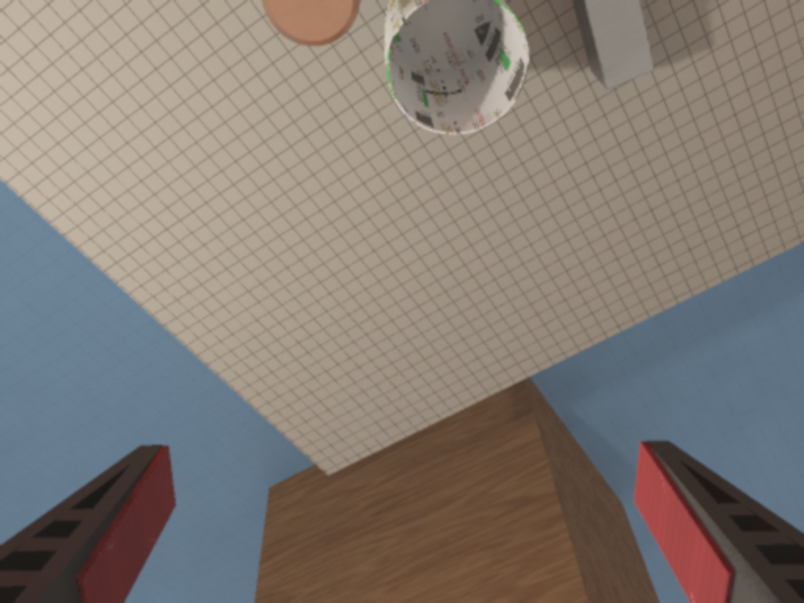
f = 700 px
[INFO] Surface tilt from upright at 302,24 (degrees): 90
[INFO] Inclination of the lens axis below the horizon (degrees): 54
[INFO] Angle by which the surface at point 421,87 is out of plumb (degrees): 3
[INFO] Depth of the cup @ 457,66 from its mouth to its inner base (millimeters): 111
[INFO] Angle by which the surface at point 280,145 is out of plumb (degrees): 90
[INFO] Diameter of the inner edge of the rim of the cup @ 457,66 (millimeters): 82
